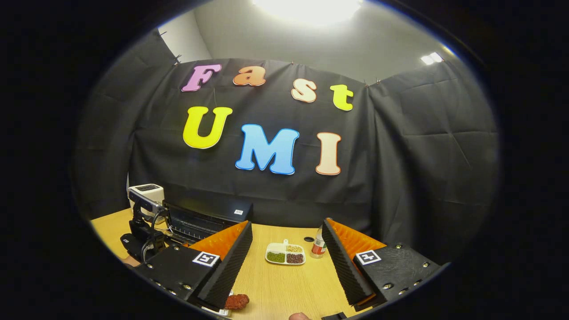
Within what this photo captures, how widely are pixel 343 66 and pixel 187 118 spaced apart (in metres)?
1.56

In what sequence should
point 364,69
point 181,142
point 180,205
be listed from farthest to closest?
point 364,69, point 181,142, point 180,205

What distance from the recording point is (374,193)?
786mm

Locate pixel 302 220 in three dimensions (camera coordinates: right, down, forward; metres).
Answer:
(0.096, 0.376, 0.762)

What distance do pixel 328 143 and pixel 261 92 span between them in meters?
0.57

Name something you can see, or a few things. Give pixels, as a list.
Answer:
- food (236,301)

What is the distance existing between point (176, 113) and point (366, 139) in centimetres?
134.9

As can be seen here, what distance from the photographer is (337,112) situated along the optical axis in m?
0.88

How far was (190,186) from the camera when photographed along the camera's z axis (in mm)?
718

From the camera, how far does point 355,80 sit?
98.7 cm

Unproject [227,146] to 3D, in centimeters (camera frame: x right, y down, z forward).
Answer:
(-33.3, -11.1, 76.4)

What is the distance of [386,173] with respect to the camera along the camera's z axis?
2.423 feet

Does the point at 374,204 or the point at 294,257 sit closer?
the point at 294,257

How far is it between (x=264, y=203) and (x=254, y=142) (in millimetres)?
395

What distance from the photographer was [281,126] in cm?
80.7

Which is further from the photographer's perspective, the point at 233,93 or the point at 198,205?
the point at 233,93

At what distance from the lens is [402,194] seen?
64.0cm

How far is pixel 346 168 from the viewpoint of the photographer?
82.7 cm
